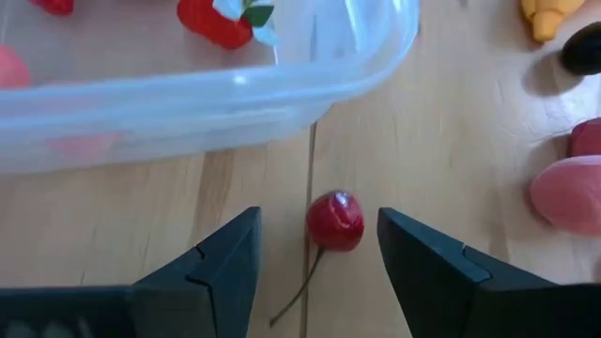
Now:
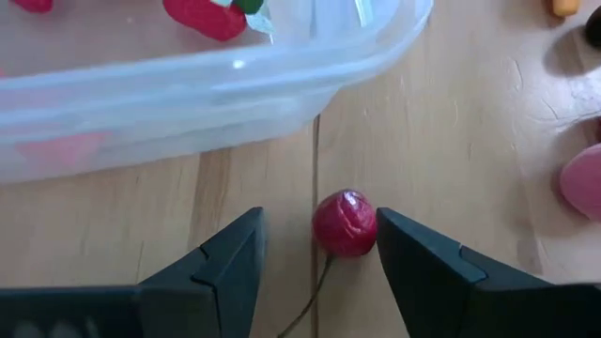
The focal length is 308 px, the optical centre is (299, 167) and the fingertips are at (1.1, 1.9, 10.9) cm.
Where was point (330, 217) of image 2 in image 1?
[322, 215]
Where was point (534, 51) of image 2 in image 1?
[515, 71]
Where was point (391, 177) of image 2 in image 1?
[379, 180]
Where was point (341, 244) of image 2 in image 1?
[331, 239]
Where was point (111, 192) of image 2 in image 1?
[122, 186]
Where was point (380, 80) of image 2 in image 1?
[372, 91]
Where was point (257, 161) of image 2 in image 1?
[257, 162]
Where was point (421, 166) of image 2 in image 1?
[407, 171]
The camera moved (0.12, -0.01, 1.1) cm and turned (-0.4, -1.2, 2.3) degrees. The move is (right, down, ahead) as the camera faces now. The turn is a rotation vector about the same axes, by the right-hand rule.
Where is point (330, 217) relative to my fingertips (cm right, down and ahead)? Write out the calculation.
Match in image 1: (322, 215)
Lens distortion: small
With the camera's turn undone = (322, 215) rotated by (0.4, 1.2, -2.3) degrees = (330, 212)
Parallax in y = 212 - 217 = -5 px, too small to triangulate
Depth by eye: about 9.8 cm
Right of the camera = (x - centre x) * depth / focal length = (330 - 299) * 9.8 / 308 = 1.0 cm
Down from the camera = (y - centre y) * depth / focal length = (217 - 167) * 9.8 / 308 = 1.6 cm
From the fingertips = (right, down, depth) - fingertips = (1.0, 1.6, 9.8) - (1.1, 1.9, 10.9) = (-0.1, -0.3, -1.1) cm
Between the fingers? yes
